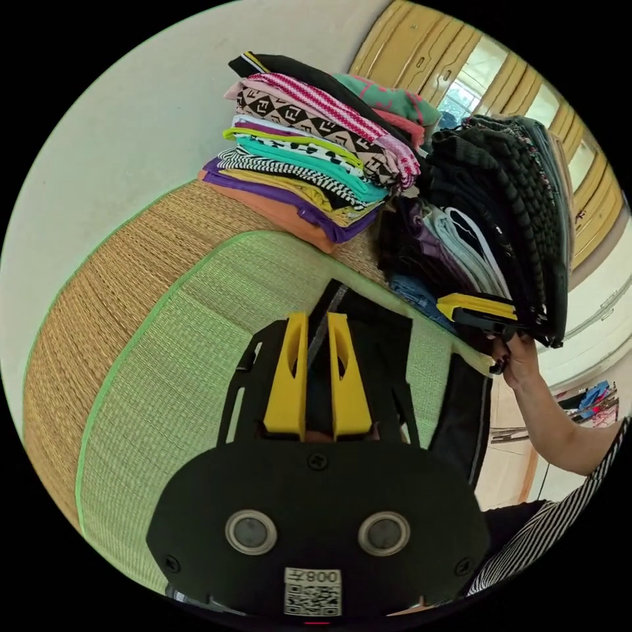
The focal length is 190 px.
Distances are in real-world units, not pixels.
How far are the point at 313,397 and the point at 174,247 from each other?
0.346m

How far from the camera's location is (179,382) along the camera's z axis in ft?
0.608

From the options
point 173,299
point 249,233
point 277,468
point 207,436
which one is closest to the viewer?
point 277,468

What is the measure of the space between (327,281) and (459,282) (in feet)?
0.848

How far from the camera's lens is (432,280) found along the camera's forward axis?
307 millimetres

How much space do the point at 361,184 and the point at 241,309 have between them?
0.269 metres

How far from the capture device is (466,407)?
0.293 m

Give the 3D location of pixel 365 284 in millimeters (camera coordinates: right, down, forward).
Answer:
(91, -72, 352)

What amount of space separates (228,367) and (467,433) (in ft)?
1.511

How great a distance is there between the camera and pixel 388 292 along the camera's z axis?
0.363 meters

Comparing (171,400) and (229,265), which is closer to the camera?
(171,400)

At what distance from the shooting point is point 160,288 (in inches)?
8.85

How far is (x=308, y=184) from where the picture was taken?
0.926 feet

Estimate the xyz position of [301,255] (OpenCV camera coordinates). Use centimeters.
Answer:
(-3.2, -12.5, 33.4)

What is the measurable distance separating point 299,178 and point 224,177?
0.193m

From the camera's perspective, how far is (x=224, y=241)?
11.76 inches

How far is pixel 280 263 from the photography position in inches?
12.30

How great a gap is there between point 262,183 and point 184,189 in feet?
0.818

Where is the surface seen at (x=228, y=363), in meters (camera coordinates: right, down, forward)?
(-0.115, 0.053, 0.218)

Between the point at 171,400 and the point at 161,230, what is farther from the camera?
the point at 161,230

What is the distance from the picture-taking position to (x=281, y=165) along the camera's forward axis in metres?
0.269

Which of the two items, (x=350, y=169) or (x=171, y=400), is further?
(x=350, y=169)

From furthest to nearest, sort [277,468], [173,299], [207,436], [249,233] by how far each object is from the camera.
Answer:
[249,233]
[173,299]
[207,436]
[277,468]
